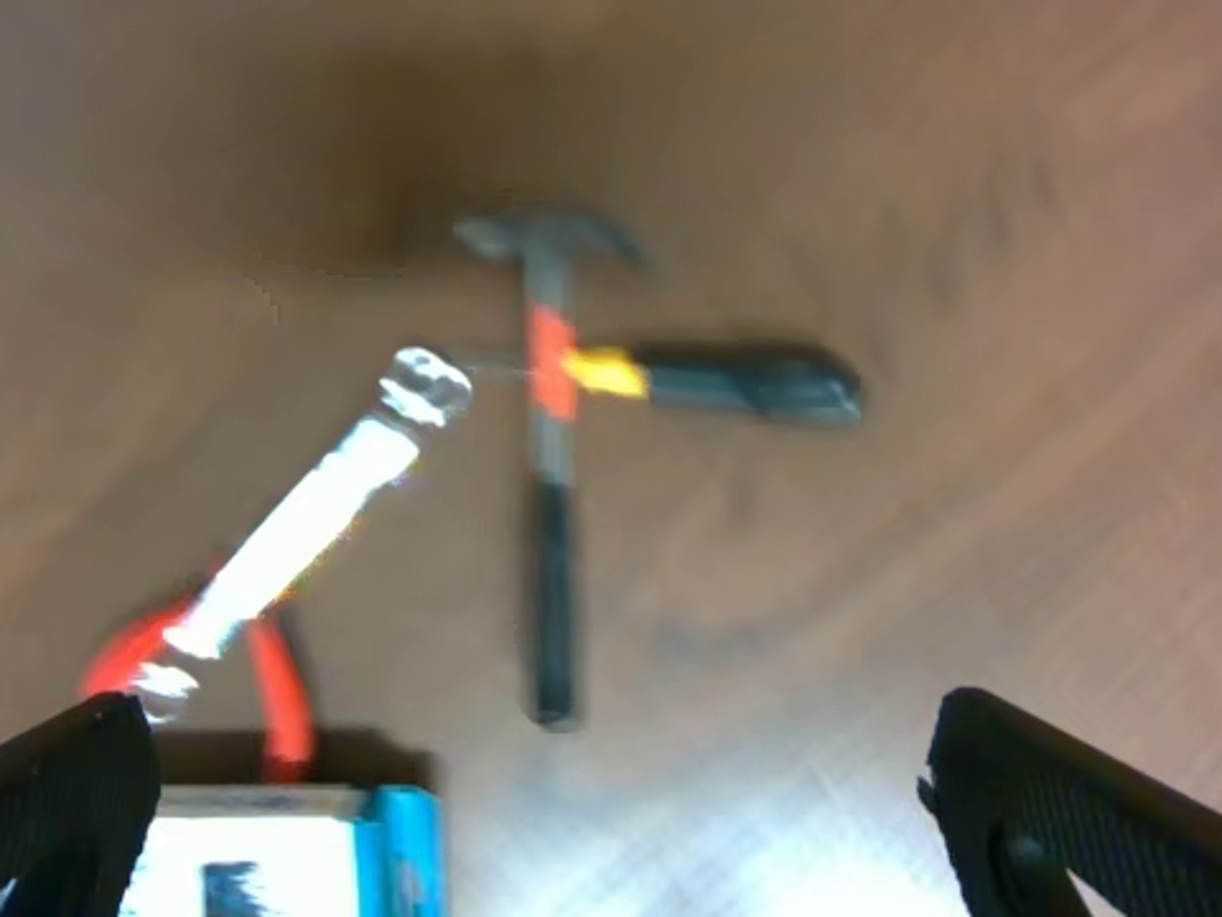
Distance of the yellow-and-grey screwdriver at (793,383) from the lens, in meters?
0.291 m
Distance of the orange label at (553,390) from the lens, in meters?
0.304 m
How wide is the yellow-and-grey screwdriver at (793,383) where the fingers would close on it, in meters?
0.025 m
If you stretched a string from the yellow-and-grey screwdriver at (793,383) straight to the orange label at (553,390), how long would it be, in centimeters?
8.5 cm
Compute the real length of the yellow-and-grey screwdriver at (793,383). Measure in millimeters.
103 mm
